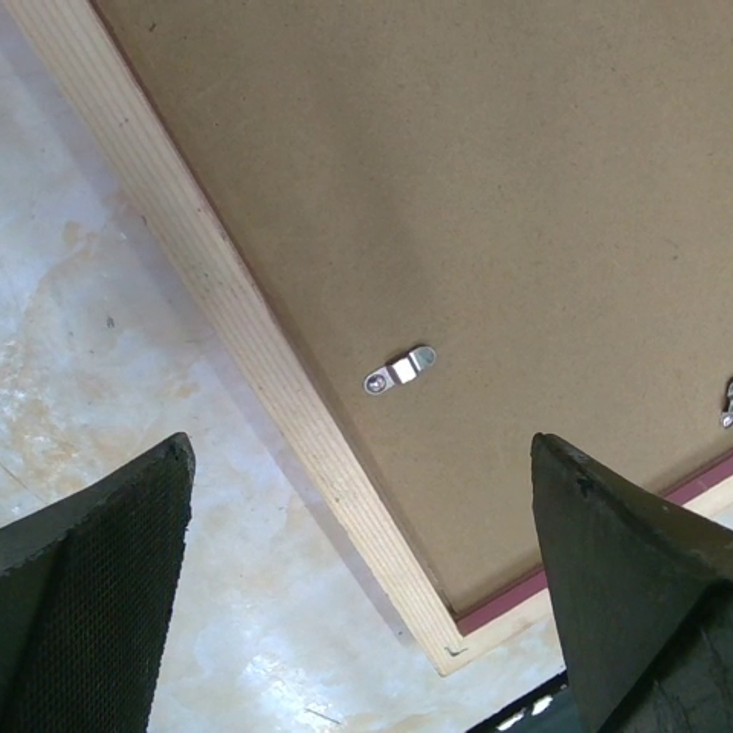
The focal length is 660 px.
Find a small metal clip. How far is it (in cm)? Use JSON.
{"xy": [413, 362], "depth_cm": 20.9}
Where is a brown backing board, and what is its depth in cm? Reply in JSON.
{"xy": [637, 197], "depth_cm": 21.2}
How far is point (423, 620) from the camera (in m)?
0.249
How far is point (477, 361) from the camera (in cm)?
21.9
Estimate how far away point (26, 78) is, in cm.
15.3
